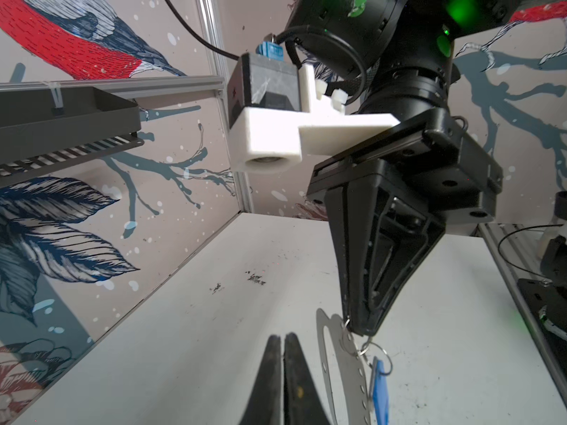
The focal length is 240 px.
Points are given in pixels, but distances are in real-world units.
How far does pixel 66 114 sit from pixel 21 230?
19.3 centimetres

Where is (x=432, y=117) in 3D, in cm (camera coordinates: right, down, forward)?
(7.0, -4.3, 11.3)

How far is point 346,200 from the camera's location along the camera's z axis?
150mm

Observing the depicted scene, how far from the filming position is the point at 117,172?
20.39 inches

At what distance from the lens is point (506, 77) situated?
1.620 feet

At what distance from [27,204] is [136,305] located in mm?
290

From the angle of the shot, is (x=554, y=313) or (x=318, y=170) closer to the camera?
(x=318, y=170)

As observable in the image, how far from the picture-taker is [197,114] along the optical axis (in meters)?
0.701

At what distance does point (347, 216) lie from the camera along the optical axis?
14.4 cm

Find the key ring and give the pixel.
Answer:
(366, 347)

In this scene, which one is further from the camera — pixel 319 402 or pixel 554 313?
pixel 554 313

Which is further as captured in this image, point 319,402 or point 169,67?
point 169,67

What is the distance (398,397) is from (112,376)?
44.9 centimetres

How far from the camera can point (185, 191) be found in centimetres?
69.0

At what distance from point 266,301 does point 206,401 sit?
187mm

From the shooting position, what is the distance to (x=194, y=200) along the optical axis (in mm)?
720

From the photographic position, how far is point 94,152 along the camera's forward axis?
33.4 centimetres

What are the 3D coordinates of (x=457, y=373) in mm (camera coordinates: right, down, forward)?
(246, 214, 346)
